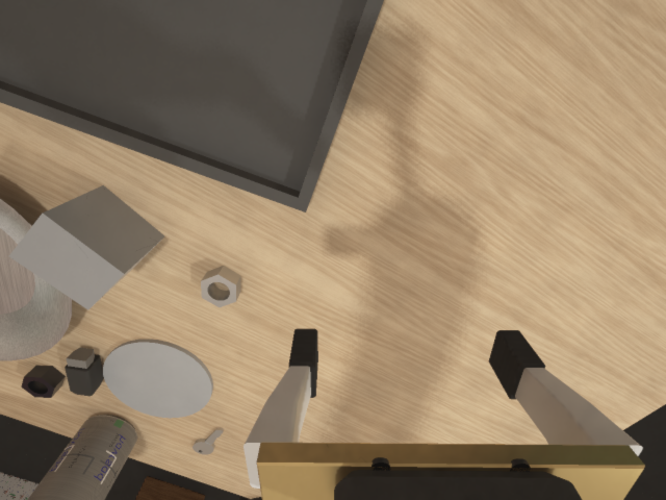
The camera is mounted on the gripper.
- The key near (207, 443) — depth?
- About 13.6 in
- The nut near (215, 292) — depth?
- About 10.1 in
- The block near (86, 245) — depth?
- About 7.4 in
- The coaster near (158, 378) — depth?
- About 11.9 in
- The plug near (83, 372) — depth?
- About 11.0 in
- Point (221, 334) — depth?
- About 11.2 in
